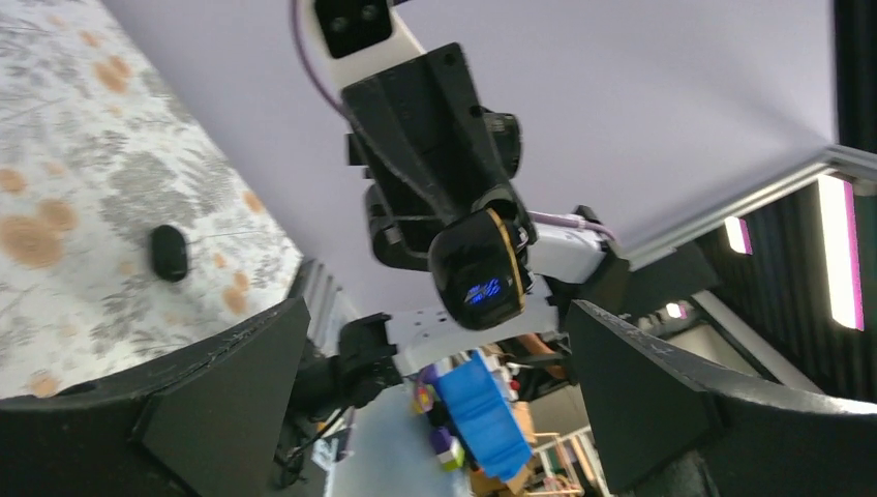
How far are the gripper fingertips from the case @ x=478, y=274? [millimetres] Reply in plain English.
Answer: The Euclidean distance from the gripper fingertips to the case @ x=478, y=274 is 27mm.
